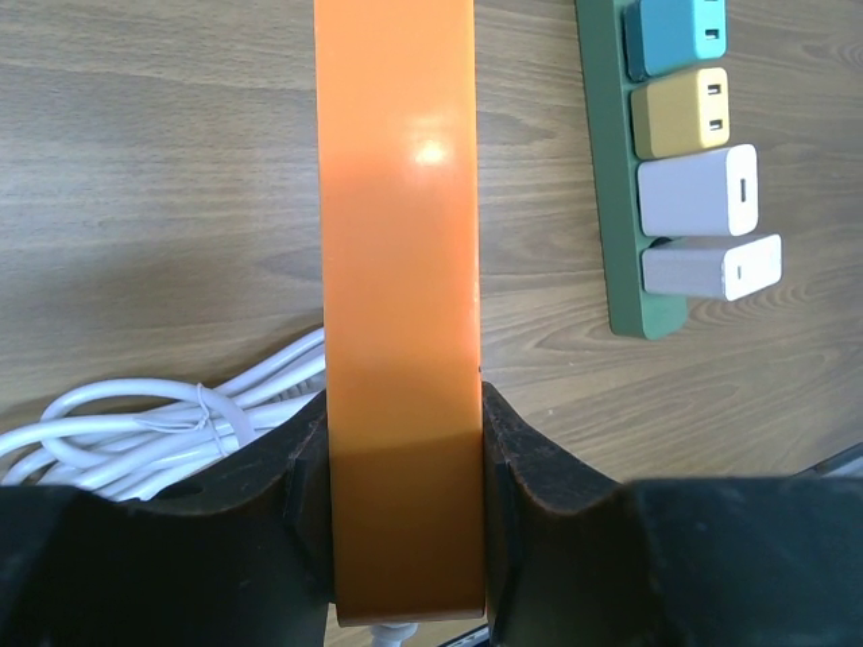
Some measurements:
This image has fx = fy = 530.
Query: Looking at this photo, what's the depth of the white adapter at (703, 194)?
Result: The camera is separated from the white adapter at (703, 194) by 28.3 cm.
Query: How much is the width of the white adapter at (703, 194)?
Result: The white adapter at (703, 194) has a width of 4.3 cm.
Query: What's the z-distance of the strip at (397, 86) from the camera?
Result: The z-distance from the camera to the strip at (397, 86) is 9.8 cm.
